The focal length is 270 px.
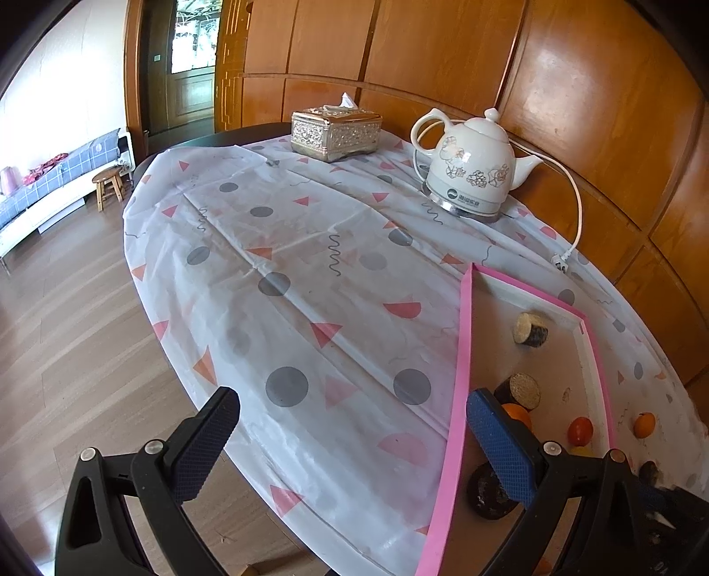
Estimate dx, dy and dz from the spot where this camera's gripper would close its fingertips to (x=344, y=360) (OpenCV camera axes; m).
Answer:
(-0.006, 0.004, 0.073)

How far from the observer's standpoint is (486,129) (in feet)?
1.06

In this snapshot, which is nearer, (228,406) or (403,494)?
(228,406)

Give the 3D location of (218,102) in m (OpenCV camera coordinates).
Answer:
(-1.201, -1.859, 1.692)

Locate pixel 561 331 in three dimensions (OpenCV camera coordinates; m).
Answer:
(0.261, 0.028, 0.265)

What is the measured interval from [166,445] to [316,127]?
531 millimetres

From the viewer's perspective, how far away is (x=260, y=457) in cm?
16.6

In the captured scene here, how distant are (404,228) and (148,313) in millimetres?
321

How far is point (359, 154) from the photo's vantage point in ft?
1.70

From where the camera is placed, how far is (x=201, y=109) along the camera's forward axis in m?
2.62

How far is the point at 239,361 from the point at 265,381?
2.7 centimetres

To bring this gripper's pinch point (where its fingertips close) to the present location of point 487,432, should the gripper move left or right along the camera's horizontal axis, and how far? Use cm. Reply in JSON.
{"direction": "right", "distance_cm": 5.1}

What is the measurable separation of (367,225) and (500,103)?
41.4 centimetres

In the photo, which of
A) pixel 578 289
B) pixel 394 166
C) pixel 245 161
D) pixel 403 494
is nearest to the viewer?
pixel 403 494

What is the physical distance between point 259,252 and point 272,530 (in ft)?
0.83

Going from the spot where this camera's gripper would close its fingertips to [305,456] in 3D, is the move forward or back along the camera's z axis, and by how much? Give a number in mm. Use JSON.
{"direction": "forward", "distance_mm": 27}

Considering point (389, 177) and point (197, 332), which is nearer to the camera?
point (197, 332)

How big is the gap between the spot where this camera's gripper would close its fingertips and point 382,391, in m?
0.07

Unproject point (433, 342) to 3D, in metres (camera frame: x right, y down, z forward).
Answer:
(0.071, 0.029, 0.230)

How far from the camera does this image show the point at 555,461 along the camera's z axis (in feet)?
0.18

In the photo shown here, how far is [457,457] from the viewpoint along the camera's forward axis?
14.0 centimetres

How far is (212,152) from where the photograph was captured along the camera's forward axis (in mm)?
444

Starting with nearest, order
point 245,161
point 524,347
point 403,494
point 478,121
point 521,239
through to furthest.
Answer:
point 403,494 < point 524,347 < point 478,121 < point 521,239 < point 245,161

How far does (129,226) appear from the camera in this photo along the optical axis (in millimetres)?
281

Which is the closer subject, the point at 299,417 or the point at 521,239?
the point at 299,417

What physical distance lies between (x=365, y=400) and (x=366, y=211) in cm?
25.0

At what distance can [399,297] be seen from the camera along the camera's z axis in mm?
260
